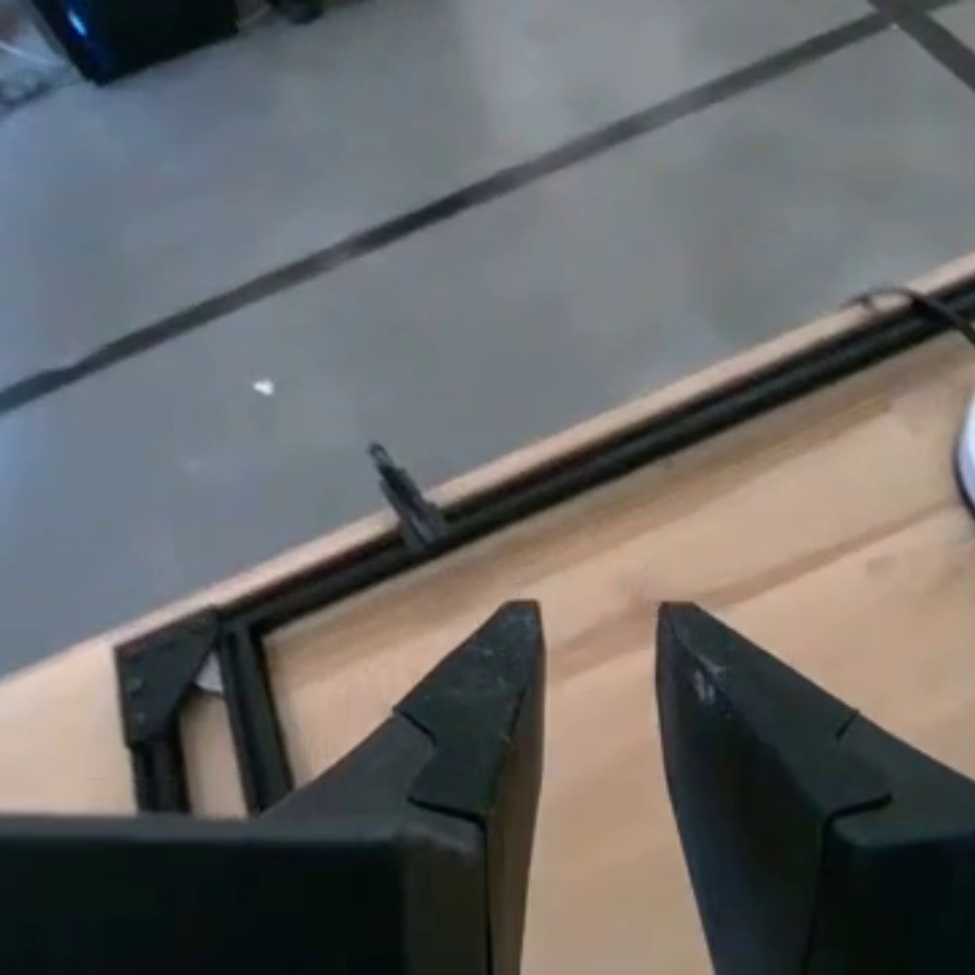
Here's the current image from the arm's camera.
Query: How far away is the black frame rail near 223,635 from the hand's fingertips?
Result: I estimate 41.2 cm.
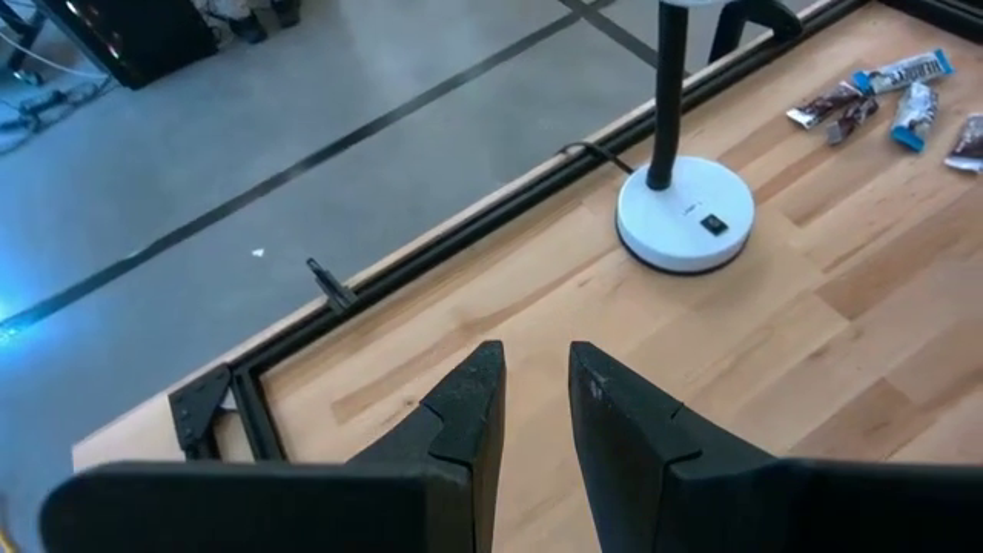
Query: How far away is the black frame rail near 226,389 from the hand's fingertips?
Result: I estimate 44.8 cm.
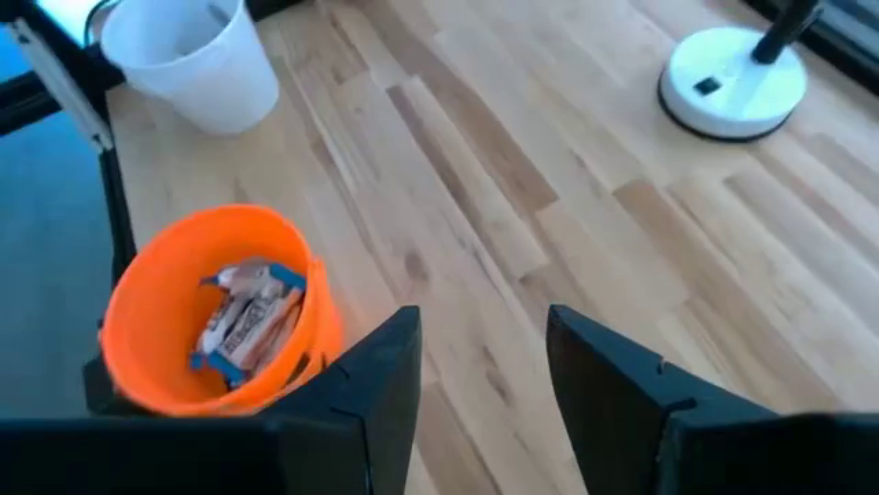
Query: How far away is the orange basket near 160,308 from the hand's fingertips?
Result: I estimate 32.1 cm.
